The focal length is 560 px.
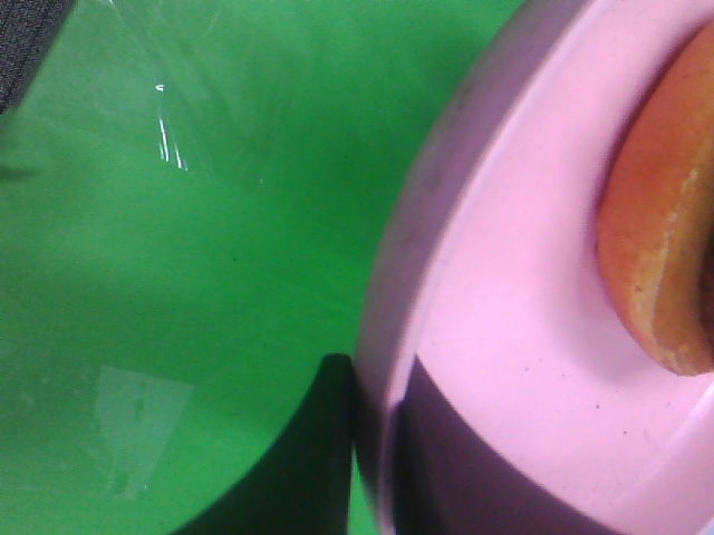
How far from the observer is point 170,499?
0.278m

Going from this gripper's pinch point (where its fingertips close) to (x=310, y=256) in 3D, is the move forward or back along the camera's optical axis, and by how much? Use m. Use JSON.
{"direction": "forward", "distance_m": 0.149}

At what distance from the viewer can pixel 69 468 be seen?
0.243m

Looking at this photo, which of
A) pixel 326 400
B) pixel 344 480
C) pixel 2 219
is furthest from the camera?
pixel 2 219

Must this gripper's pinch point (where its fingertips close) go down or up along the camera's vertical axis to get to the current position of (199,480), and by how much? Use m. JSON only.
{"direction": "down", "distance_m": 0.086}

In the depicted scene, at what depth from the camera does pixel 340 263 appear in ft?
0.922

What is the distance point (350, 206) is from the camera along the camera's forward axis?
0.272 meters

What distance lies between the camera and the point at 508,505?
0.222 ft

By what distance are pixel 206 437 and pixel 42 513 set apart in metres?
0.073

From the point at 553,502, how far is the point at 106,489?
0.246 metres

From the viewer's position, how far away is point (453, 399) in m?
0.127

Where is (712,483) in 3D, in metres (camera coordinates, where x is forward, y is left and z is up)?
(0.180, -0.114, -0.076)

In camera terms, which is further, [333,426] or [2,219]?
[2,219]

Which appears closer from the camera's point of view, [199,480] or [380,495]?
[380,495]

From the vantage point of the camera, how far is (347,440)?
0.090 metres

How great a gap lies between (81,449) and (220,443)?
0.064 metres

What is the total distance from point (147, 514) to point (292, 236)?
0.154m

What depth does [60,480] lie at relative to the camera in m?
0.243

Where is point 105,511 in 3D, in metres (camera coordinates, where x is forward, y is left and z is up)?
(0.260, 0.116, -0.122)

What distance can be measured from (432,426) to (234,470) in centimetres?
23.7

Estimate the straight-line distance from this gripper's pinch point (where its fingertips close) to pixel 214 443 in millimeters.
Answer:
187

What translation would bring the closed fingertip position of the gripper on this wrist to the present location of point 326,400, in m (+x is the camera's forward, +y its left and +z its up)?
(-0.026, 0.006, 0.005)

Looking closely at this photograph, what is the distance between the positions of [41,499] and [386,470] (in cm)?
21.1

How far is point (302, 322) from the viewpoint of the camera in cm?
28.2

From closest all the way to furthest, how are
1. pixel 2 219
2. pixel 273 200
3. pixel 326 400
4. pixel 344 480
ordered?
1. pixel 344 480
2. pixel 326 400
3. pixel 2 219
4. pixel 273 200

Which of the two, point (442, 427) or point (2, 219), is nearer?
point (442, 427)

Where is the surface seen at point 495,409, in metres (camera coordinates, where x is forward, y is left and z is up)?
(0.138, -0.034, -0.040)
